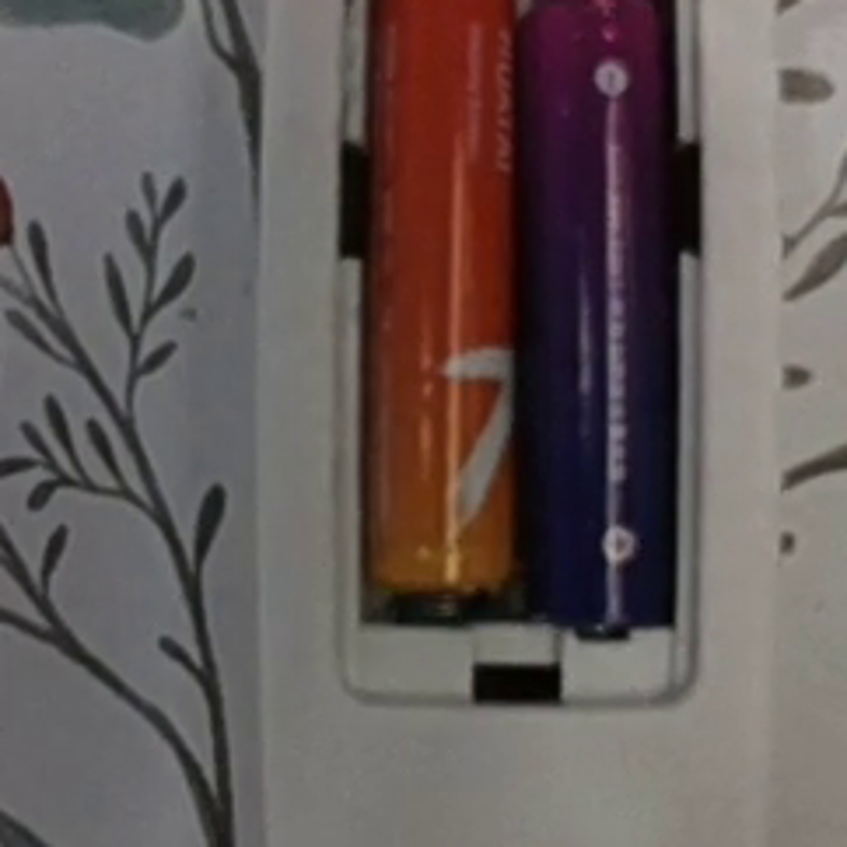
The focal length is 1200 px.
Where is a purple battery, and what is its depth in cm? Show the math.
Pixel: (600, 376)
Opposite edges: (523, 313), (677, 313)
Size in the image = 677 - 523 = 154 px
Physical size ≈ 1.0 cm
Distance = focal length * physical size / size in the image = 1200 * 1.0 / 154 = 7.8 cm
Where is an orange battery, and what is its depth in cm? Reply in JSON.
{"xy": [442, 26], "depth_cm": 7.7}
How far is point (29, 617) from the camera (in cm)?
10.5
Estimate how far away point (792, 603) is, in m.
0.10
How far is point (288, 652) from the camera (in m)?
0.08
